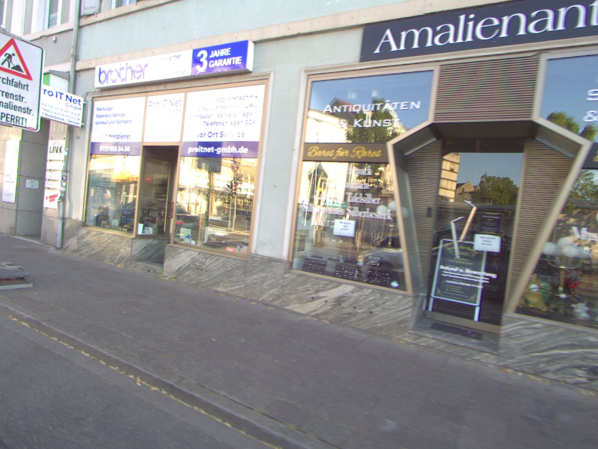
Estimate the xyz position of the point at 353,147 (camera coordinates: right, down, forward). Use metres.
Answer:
(0.72, -0.97, 4.93)

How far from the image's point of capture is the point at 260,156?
568 centimetres

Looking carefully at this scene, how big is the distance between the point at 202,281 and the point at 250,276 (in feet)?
3.40

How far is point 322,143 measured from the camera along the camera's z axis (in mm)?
5155

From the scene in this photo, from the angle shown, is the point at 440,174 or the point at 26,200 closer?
the point at 440,174

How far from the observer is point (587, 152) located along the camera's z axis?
373cm

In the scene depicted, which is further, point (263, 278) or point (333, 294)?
point (263, 278)

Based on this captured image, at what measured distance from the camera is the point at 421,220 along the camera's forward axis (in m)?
5.19

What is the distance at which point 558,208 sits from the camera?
383 centimetres

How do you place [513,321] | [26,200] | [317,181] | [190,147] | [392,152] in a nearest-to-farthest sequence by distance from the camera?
[513,321] → [392,152] → [317,181] → [190,147] → [26,200]

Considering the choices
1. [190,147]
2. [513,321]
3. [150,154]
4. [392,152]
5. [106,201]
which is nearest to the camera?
[513,321]

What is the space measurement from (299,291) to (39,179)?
28.4 ft

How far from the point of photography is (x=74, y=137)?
825 centimetres

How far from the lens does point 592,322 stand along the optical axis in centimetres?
421

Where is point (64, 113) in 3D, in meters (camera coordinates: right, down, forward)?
(-4.90, -2.21, 7.73)

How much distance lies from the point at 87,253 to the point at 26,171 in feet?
12.2

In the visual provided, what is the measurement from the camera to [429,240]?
5154 mm

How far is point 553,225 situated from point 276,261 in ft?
11.1

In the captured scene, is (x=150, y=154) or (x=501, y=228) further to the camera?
(x=150, y=154)

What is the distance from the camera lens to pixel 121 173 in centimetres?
912

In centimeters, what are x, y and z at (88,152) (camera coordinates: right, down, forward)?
(-458, -149, 802)

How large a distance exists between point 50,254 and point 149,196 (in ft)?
9.33

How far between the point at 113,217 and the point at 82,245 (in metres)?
1.21
